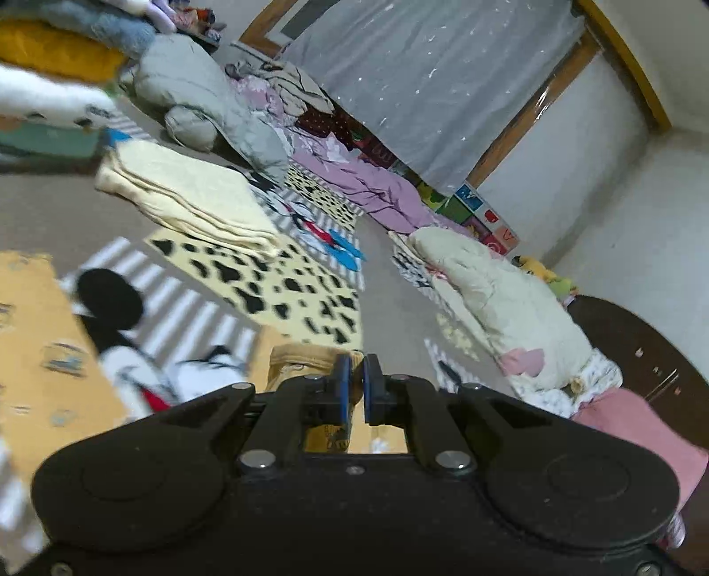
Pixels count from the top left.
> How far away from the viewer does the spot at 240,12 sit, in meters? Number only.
1.26
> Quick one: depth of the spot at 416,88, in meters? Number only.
1.42
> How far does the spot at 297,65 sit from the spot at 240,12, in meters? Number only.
0.54
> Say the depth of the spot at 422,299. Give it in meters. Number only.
0.89
